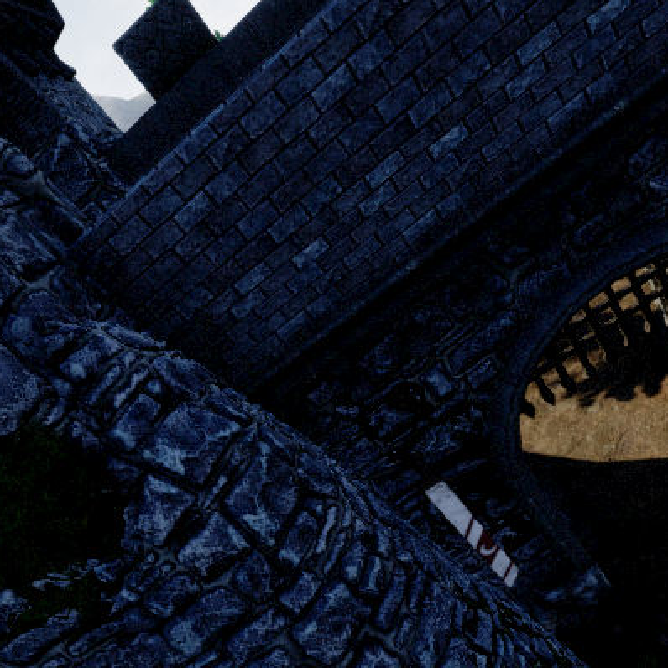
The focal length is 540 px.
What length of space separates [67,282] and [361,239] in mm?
3166

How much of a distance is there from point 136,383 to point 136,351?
414 millimetres

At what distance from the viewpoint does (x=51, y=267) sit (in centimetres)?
546

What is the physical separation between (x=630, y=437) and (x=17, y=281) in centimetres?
1360

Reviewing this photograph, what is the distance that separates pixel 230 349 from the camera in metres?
6.65

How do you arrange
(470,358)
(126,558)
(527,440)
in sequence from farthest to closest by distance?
(527,440)
(470,358)
(126,558)

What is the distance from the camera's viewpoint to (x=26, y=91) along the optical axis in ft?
27.7

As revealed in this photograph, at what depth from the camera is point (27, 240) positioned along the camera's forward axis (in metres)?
5.42

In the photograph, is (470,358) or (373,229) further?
(470,358)

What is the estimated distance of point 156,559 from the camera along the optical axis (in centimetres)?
423

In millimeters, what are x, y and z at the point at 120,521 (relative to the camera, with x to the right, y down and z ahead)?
(-1724, 1518, 4134)

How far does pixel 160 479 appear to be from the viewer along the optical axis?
4.18 metres

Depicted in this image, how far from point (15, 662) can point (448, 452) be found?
619 centimetres

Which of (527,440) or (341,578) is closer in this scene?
(341,578)

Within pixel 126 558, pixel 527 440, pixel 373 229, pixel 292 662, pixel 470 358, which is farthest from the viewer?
pixel 527 440

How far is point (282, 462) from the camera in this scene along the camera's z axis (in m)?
4.82

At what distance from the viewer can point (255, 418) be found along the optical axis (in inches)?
198

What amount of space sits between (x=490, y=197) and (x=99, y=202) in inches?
249

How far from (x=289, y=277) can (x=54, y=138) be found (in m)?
5.07

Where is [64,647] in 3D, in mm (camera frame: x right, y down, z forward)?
(-2458, 2856, 4504)

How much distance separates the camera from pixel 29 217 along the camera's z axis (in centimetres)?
578

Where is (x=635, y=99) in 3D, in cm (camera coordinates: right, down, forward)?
(319, -241, 615)
